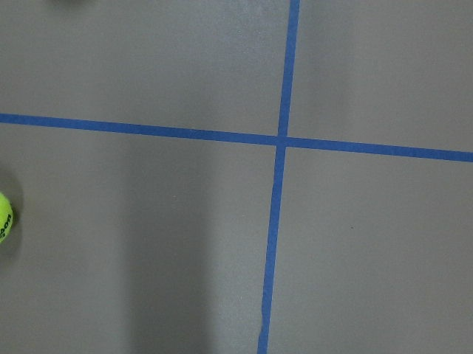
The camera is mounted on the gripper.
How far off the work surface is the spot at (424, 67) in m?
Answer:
0.000 metres
